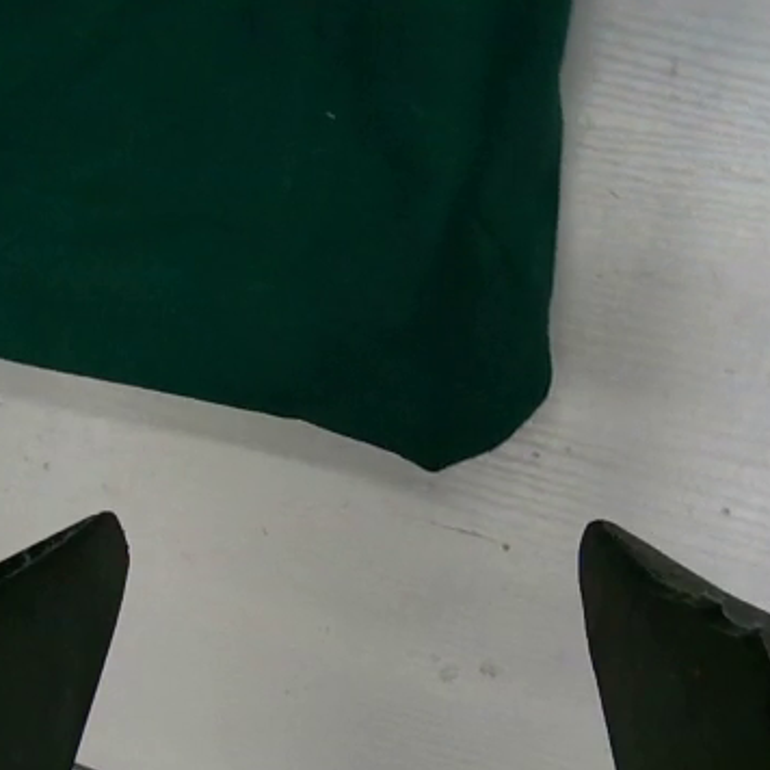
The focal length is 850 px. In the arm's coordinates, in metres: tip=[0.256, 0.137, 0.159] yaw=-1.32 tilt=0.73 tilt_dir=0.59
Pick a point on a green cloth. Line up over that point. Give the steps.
Green cloth: pixel (223, 156)
Going straight down, the gripper lands at: (445, 448)
Offset right in the picture ≈ -0.062 m
Offset up in the picture ≈ 0.075 m
Picture right, in the arm's axes = (cos(yaw), sin(yaw)) = (cos(-1.32), sin(-1.32)) = (0.248, -0.969)
Picture up, in the arm's axes = (-sin(yaw), cos(yaw)) = (0.969, 0.248)
Move = offset right × picture right + offset up × picture up = -0.062 × (0.248, -0.969) + 0.075 × (0.969, 0.248) = (0.057, 0.079) m
New position = tip + move = (0.256, 0.137) + (0.057, 0.079) = (0.313, 0.216) m
Length of the move = √(0.057² + 0.079²) = 0.097 m
Already lined up (within 0.02 m)? 0.097 ≥ 0.02, so no
